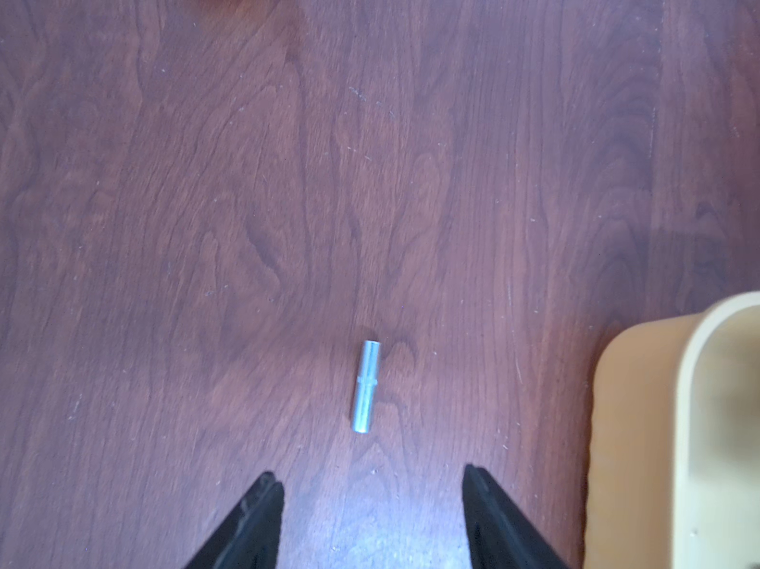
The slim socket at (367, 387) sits 3 inches from the gripper's fingertips.
